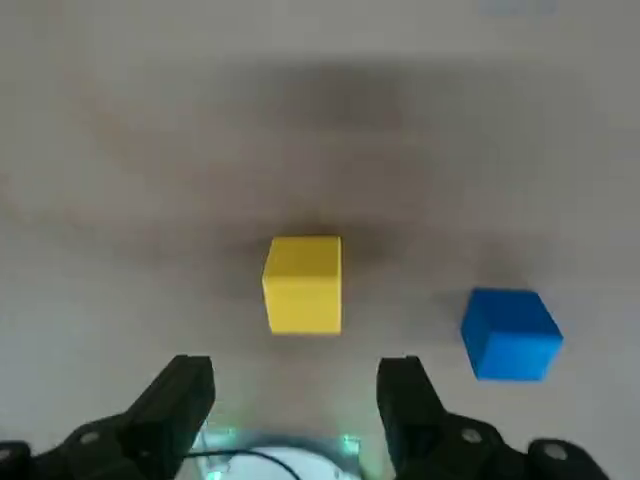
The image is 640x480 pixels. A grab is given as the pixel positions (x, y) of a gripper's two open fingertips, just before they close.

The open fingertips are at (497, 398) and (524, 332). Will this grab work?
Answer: No

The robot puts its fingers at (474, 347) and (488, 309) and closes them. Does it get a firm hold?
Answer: No

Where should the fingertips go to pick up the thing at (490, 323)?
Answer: [[449, 327], [565, 321]]

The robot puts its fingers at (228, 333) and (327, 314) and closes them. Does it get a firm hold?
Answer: No

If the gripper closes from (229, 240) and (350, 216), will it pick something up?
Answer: No

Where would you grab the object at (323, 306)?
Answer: [[257, 279], [354, 278]]

